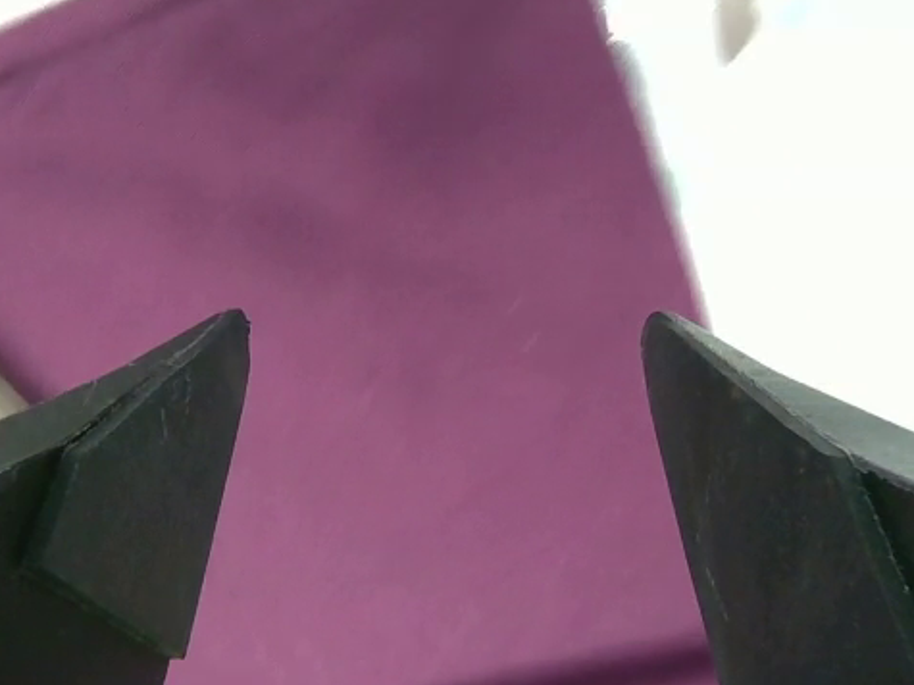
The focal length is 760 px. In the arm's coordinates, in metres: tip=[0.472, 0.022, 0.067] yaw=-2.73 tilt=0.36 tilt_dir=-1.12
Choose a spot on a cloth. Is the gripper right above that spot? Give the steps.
Cloth: pixel (345, 122)
Going straight down, the gripper lands at: (450, 213)
Gap right in the picture: about -0.024 m
Gap up in the picture: about 0.026 m
Picture right, in the arm's axes = (cos(yaw), sin(yaw)) = (cos(-2.73), sin(-2.73)) = (-0.916, -0.400)
Picture up, in the arm's axes = (-sin(yaw), cos(yaw)) = (0.400, -0.916)
Move = gap right * picture right + gap up * picture up = -0.024 * (-0.916, -0.400) + 0.026 * (0.400, -0.916) = (0.032, -0.014) m
Target = tip + move = (0.472, 0.022) + (0.032, -0.014) = (0.504, 0.008) m
Length of the move = sqrt(0.032^2 + (-0.014)^2) = 0.035 m
Lined up (within 0.02 m)? 0.035 >= 0.02, so no
